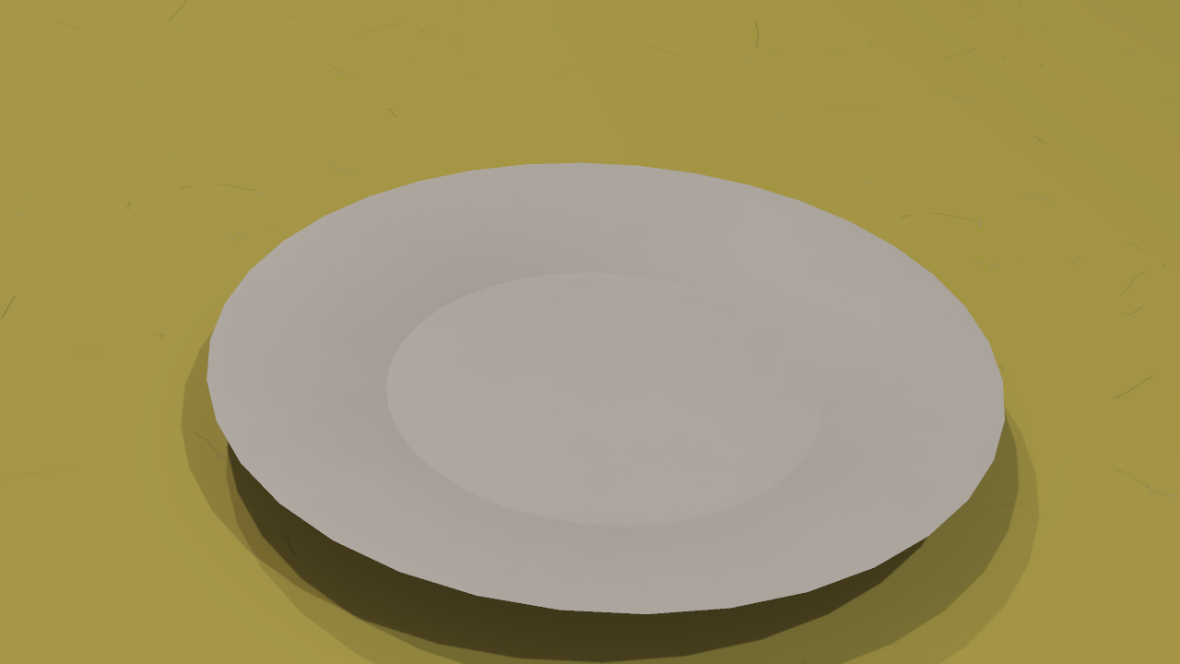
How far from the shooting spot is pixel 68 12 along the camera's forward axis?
525 mm

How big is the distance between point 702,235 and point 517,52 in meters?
0.147

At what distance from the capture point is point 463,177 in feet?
1.329

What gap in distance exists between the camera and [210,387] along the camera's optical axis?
12.65 inches

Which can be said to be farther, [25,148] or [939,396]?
[25,148]

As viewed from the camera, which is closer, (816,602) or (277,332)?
(816,602)

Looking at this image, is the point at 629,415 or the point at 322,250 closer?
the point at 629,415

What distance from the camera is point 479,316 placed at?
0.371 metres

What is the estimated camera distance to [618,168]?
0.414 meters

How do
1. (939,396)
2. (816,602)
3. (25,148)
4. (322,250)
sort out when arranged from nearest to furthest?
(816,602), (939,396), (322,250), (25,148)

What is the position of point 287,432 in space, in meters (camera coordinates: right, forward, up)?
(-0.061, 0.314, -0.020)

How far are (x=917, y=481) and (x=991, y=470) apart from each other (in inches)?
1.35

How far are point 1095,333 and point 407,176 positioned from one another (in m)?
0.190

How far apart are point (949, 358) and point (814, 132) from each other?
0.144 metres

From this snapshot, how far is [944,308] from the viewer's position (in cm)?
36.3

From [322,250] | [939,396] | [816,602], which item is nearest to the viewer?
[816,602]

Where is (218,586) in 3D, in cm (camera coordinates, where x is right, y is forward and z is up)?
(-7.0, 29.4, -4.8)

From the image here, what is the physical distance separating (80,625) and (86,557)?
0.062 feet

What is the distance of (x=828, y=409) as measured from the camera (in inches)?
13.57

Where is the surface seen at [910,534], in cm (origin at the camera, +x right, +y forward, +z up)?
(6.0, 29.3, -3.8)

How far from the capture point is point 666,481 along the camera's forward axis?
321mm

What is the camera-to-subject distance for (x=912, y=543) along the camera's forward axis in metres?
0.291

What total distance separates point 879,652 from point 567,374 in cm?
10.0
